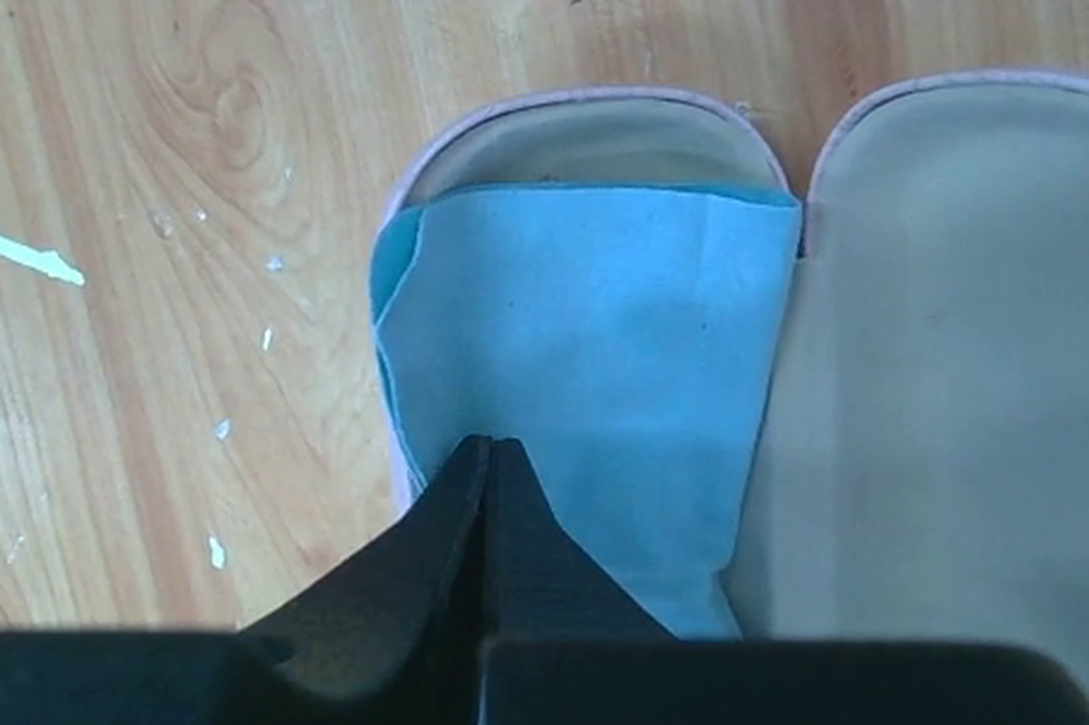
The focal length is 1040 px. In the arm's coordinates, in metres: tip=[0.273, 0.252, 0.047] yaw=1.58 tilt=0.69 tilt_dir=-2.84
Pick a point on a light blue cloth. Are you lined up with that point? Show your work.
Light blue cloth: at (605, 314)
Where the gripper would land if lowered straight down: (540, 407)
Offset right in the image: about 0.015 m
Offset up in the image: about 0.021 m
Image right, in the arm's axes = (cos(yaw), sin(yaw)) = (cos(1.58), sin(1.58)) = (-0.009, 1.000)
Image up, in the arm's axes = (-sin(yaw), cos(yaw)) = (-1.000, -0.009)
Move = offset right * image right + offset up * image up = 0.015 * (-0.009, 1.000) + 0.021 * (-1.000, -0.009) = (-0.021, 0.015) m
New position = tip + move = (0.273, 0.252) + (-0.021, 0.015) = (0.252, 0.267) m
Length of the move = sqrt((-0.021)^2 + 0.015^2) = 0.026 m
Lined up (within 0.02 m)? 0.026 >= 0.02, so no
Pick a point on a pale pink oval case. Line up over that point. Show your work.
Pale pink oval case: at (1017, 386)
Where the gripper would land if lowered straight down: (540, 407)
Offset right in the image: about 0.073 m
Offset up in the image: about 0.011 m
Image right, in the arm's axes = (cos(yaw), sin(yaw)) = (cos(1.58), sin(1.58)) = (-0.009, 1.000)
Image up, in the arm's axes = (-sin(yaw), cos(yaw)) = (-1.000, -0.009)
Move = offset right * image right + offset up * image up = 0.073 * (-0.009, 1.000) + 0.011 * (-1.000, -0.009) = (-0.012, 0.073) m
New position = tip + move = (0.273, 0.252) + (-0.012, 0.073) = (0.261, 0.325) m
Length of the move = sqrt((-0.012)^2 + 0.073^2) = 0.074 m
Lined up before the move (within 0.02 m)? 0.074 >= 0.02, so no
